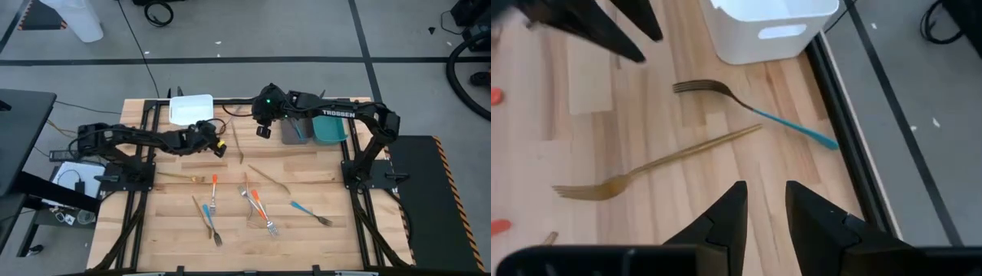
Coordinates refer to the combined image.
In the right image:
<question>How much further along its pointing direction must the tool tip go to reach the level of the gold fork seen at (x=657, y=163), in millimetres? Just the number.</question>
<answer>151</answer>
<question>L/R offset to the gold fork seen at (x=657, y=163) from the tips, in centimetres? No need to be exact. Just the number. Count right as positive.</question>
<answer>-10</answer>
